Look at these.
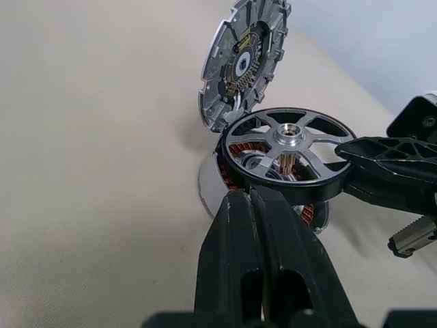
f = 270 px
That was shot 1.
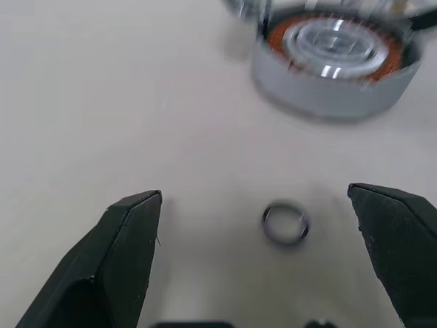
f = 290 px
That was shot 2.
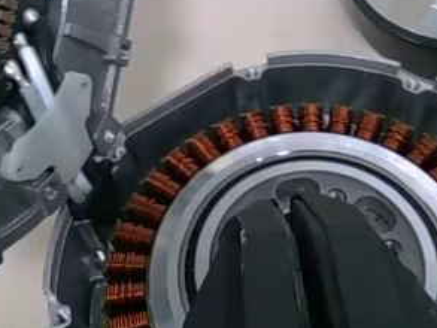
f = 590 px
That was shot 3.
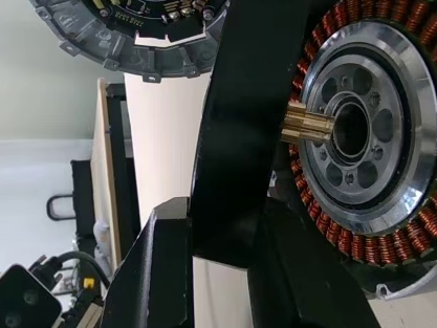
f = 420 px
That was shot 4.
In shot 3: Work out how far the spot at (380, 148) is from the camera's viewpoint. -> ~11.7 cm.
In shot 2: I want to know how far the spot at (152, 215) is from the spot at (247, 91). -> ~10.3 cm.
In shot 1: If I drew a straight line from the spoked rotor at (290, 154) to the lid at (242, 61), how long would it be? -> ~6.4 cm.
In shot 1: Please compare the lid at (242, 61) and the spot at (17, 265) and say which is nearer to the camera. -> The spot at (17, 265).
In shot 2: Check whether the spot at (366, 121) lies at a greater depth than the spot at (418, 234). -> Yes.
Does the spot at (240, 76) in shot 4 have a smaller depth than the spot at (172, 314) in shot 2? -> Yes.
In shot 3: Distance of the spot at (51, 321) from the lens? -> ~9.6 cm.
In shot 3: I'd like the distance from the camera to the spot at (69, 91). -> ~10.2 cm.
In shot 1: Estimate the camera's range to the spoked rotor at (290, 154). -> ~15.4 cm.
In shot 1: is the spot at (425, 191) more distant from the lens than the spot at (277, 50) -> No.
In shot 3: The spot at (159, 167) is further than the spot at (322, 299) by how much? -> ~5.1 cm.
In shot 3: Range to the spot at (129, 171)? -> ~11.7 cm.
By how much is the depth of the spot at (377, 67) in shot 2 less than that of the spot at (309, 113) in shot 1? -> 2.7 cm.
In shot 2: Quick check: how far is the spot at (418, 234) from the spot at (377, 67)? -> ~12.0 cm.
